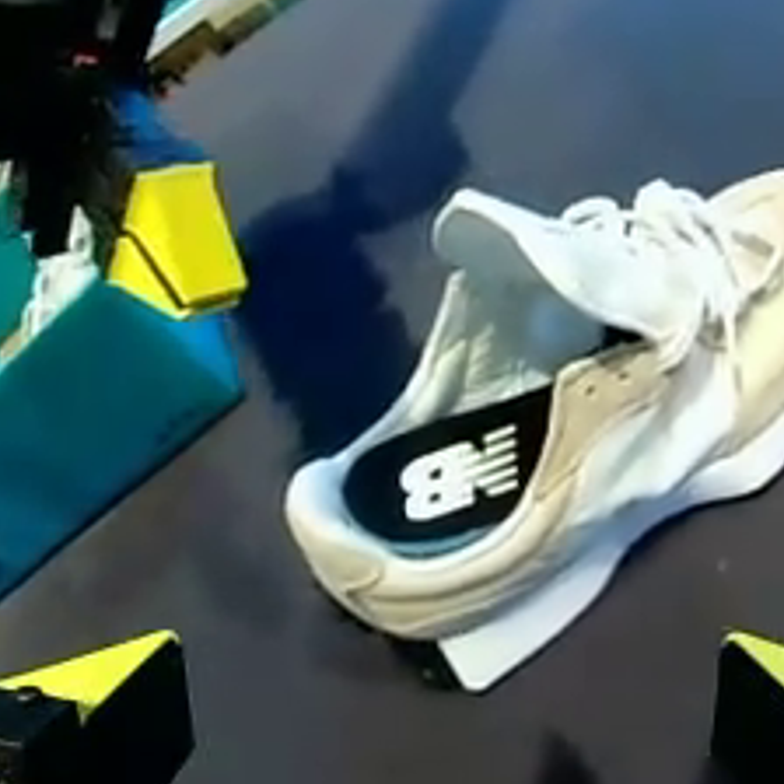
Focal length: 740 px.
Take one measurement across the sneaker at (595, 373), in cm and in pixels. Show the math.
True span ≈ 21.5 cm
Edge pixels: (441, 653), (695, 193)
Span in pixels = √((695 - 441)² + (653 - 193)²) = 525 px
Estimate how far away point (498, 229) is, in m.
0.23
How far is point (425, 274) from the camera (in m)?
0.48
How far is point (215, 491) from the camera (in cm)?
45.4
